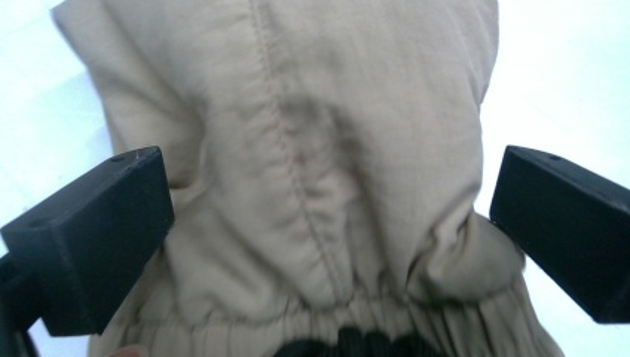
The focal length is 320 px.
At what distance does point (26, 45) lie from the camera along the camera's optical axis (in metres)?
0.138

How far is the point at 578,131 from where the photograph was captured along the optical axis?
6.11 inches

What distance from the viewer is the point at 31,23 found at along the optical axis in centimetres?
14.2

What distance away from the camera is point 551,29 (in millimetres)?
175

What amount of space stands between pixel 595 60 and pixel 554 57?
0.075 feet

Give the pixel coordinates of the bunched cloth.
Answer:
(312, 170)

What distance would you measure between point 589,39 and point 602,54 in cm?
1.1

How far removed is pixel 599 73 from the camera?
0.168 meters

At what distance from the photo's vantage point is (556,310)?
0.366 ft

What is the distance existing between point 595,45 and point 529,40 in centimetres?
3.8

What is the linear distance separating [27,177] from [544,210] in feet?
0.549

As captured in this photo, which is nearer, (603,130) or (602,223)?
(602,223)

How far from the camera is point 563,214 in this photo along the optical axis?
64mm

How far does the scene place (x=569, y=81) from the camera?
6.47 inches

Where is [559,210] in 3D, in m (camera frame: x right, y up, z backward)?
(0.050, -0.006, -0.065)

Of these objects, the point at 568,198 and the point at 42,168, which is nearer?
the point at 568,198

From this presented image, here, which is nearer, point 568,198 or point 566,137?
point 568,198

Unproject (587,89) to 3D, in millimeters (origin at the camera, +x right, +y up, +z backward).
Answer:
(139, 45, -164)
